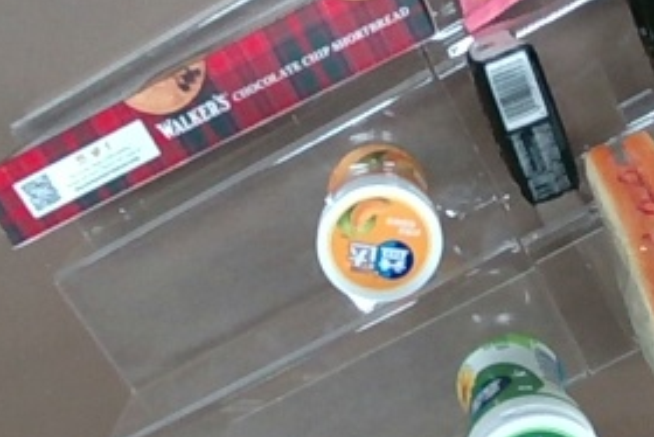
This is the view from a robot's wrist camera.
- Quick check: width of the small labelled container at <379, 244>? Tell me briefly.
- Just about 52 millimetres.
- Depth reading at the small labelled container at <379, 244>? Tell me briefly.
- Around 391 millimetres.
